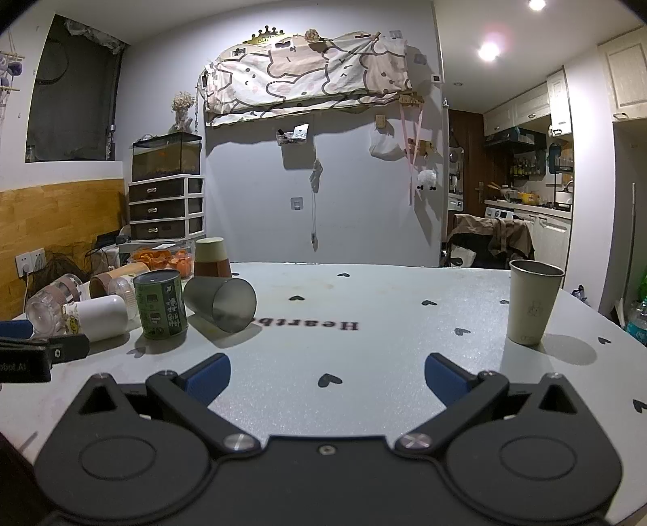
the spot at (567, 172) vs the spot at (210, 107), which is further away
the spot at (567, 172)
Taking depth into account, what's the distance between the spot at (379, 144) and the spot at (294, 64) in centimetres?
roughly 55 cm
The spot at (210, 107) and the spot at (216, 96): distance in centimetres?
roughly 6 cm
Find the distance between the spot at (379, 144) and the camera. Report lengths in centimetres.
roughly 120 cm
